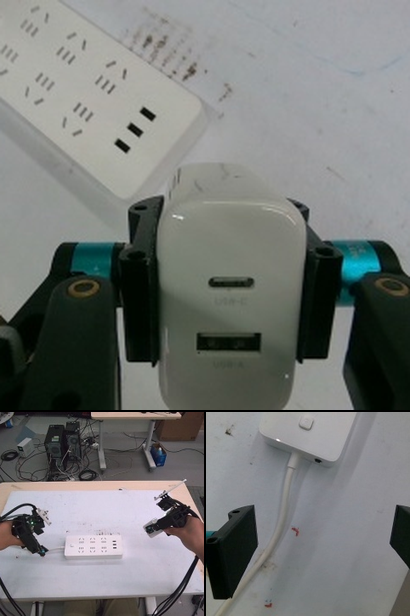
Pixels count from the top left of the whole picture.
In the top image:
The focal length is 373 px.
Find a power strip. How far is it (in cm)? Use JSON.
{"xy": [71, 94], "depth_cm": 26.9}
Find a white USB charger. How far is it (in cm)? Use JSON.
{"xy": [231, 289], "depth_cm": 7.8}
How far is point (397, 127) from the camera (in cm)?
24.6
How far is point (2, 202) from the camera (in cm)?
29.9
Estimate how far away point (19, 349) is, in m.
0.066
